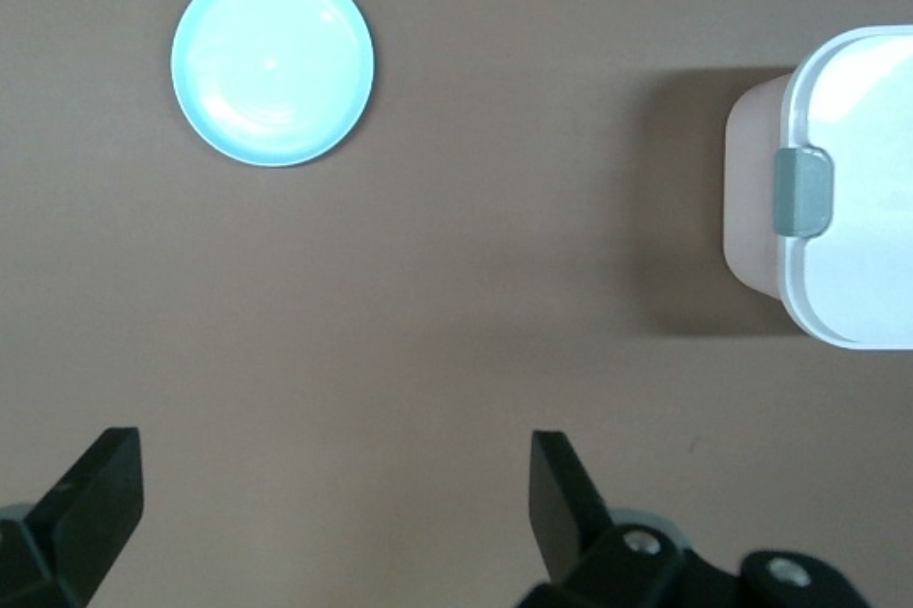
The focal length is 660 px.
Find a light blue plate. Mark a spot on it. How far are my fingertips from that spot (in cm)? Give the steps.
Where the fingertips would meet: pixel (335, 467), depth ≈ 16.4 cm
Light blue plate: pixel (271, 53), depth ≈ 61.6 cm
Ahead = object depth − fingertip depth = 61.6 − 16.4 = 45.2 cm
Right of the fingertips ≈ -8.8 cm
Down from the fingertips ≈ -21.6 cm
Distance = √(ahead² + right² + down²) = √(45.2² + (-8.8)² + (-21.6)²) = 50.9 cm
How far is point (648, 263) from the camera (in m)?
0.64
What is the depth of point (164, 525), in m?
0.65
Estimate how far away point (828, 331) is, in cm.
48.8
